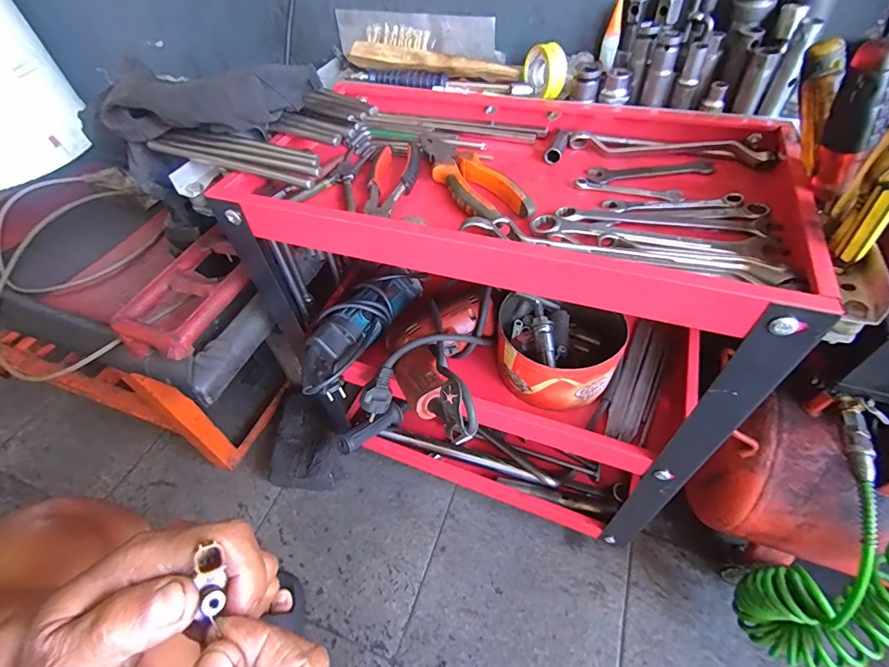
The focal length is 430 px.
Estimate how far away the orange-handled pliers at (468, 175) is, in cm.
43.3
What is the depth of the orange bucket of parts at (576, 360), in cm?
54.1
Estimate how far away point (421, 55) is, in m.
0.503
